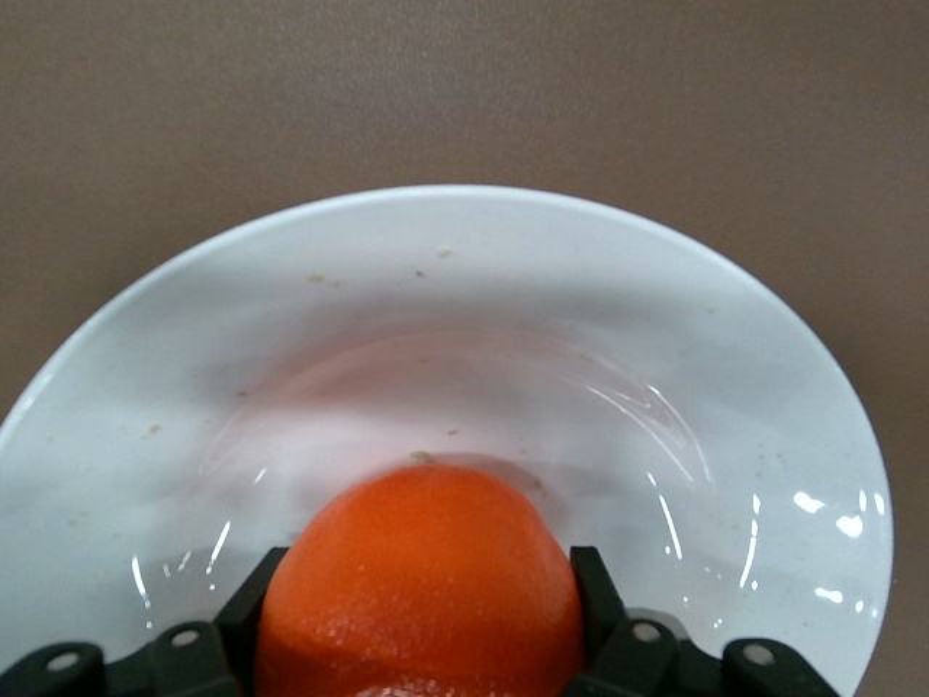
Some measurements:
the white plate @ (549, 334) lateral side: Right
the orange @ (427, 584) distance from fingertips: 6.3 centimetres
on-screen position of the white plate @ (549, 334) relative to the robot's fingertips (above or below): Above
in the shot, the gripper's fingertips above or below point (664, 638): Above
